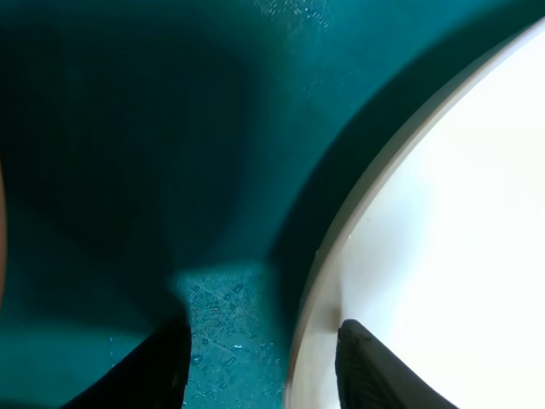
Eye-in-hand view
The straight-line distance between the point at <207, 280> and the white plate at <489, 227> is seven centimetres.
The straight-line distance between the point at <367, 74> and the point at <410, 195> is three centimetres.
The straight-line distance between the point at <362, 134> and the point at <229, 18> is four centimetres.
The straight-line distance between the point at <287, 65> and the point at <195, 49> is two centimetres.
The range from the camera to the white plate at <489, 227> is ten centimetres.
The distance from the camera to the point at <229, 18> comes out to seven centimetres.
